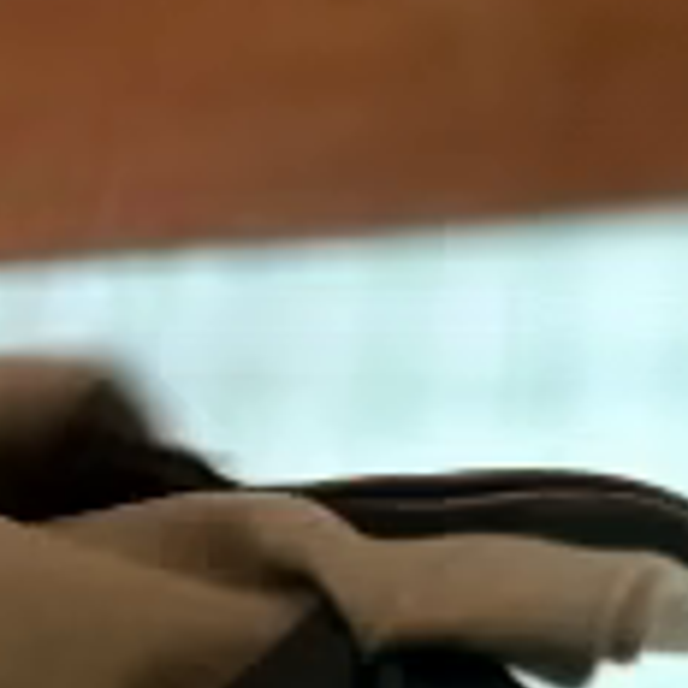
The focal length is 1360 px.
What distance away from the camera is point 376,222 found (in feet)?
2.247

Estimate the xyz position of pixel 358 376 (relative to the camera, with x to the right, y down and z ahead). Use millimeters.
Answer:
(7, 16, 657)

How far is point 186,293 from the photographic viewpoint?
0.712m

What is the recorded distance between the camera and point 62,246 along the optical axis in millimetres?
755

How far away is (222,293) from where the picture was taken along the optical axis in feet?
2.307

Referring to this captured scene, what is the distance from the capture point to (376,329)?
66.1cm

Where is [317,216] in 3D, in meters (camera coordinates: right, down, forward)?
(-0.014, -0.066, 0.701)

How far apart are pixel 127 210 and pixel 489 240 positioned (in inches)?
8.21

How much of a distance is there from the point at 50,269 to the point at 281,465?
0.194 m

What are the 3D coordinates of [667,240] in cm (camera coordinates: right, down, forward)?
(14.7, -4.7, 61.5)

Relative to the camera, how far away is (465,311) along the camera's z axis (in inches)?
25.41

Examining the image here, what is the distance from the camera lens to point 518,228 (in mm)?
651

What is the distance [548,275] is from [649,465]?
10.3 centimetres

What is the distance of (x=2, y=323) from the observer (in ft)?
2.453

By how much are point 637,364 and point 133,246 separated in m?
0.288

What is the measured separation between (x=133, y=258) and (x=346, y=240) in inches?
4.94

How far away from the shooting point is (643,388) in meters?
0.599

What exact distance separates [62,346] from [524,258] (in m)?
0.254
